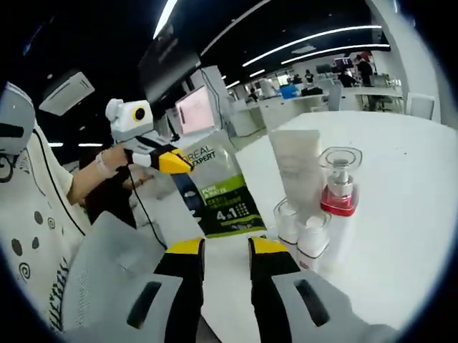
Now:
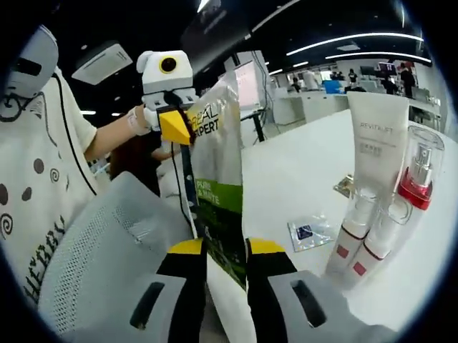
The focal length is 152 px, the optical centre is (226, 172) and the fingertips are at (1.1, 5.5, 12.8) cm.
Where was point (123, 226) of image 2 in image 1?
[111, 258]
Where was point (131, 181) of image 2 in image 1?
[110, 218]
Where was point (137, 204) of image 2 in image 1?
[119, 237]
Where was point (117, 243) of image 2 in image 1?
[110, 273]
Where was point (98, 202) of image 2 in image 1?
[88, 241]
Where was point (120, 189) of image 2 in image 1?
[103, 227]
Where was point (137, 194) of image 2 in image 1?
[117, 229]
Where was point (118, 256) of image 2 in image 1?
[113, 283]
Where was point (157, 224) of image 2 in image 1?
[138, 253]
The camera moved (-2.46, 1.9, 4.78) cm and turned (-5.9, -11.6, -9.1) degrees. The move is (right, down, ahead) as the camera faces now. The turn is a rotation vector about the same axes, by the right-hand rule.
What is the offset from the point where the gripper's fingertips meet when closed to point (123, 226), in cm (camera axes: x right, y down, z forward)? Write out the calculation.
Match in image 1: (111, 258)
Lens distortion: too large to triangulate
Estimated depth ≈ 17.9 cm
Right of the camera ≈ -15.6 cm
Down from the camera ≈ 8.2 cm
From the fingertips = (right, down, depth) − fingertips = (-15.6, 8.2, 17.9) − (1.1, 5.5, 12.8) = (-16.7, 2.7, 5.1) cm
Is that point where the fingertips would close? no
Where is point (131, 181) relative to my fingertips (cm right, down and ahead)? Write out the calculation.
Match in image 1: (110, 218)
Lens distortion: too large to triangulate
Estimated depth ≈ 24.3 cm
Right of the camera ≈ -17.9 cm
Down from the camera ≈ 1.7 cm
From the fingertips = (right, down, depth) − fingertips = (-17.9, 1.7, 24.3) − (1.1, 5.5, 12.8) = (-19.0, -3.8, 11.5) cm
Is that point where the fingertips would close? no
